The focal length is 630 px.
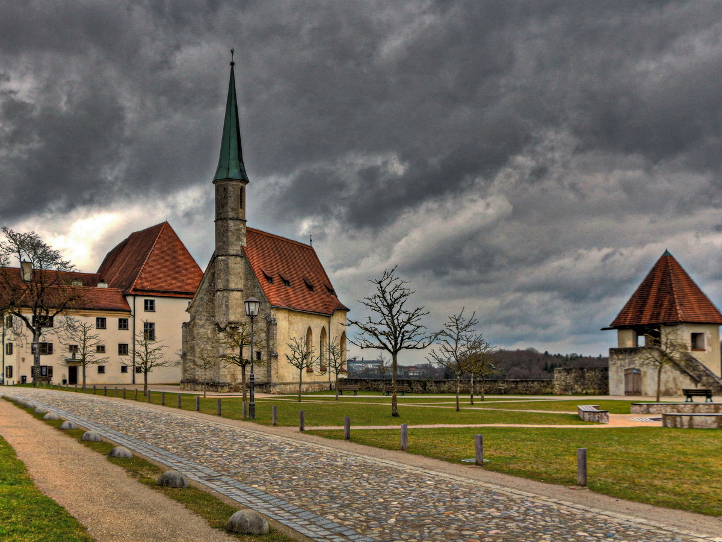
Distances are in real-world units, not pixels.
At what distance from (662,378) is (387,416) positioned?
2452cm

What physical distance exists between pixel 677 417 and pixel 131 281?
2191 inches

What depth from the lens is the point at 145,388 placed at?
41616mm

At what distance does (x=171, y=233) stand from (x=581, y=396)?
46296 millimetres

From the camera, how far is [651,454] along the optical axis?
1616 centimetres

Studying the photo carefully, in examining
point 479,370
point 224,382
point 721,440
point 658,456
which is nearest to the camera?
point 658,456

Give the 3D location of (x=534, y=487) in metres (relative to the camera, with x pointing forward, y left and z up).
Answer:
(12.24, -3.39, -4.23)

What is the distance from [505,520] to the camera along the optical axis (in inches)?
372

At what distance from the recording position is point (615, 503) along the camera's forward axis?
36.0 ft

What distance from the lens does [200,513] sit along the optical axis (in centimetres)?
946

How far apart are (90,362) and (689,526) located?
54582 mm

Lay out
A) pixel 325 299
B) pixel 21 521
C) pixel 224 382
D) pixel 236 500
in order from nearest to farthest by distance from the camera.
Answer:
pixel 21 521 → pixel 236 500 → pixel 224 382 → pixel 325 299

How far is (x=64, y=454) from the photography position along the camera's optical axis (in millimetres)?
14589

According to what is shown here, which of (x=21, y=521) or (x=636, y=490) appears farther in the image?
(x=636, y=490)

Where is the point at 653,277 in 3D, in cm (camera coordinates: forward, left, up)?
(4767, -2223, -53)

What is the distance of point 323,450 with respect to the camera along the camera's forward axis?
16.7 m

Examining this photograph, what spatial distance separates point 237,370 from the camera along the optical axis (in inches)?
2029

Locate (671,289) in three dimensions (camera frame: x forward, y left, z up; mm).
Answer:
(45294, -22427, -1374)

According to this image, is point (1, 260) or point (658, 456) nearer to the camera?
point (658, 456)

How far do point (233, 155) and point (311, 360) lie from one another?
18881mm

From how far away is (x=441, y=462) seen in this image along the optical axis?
15.1 metres

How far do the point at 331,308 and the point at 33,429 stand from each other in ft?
140

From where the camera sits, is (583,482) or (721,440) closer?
(583,482)
